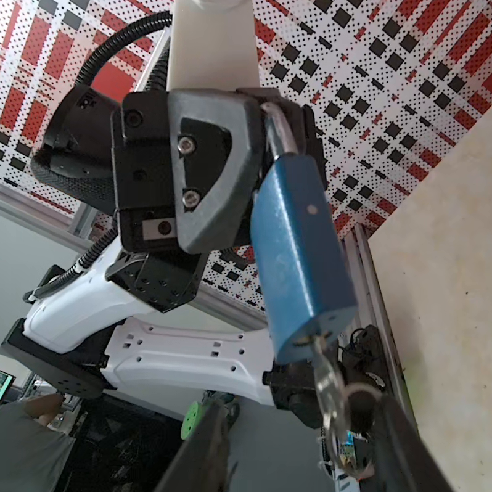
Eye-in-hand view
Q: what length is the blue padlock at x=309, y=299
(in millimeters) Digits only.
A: 64
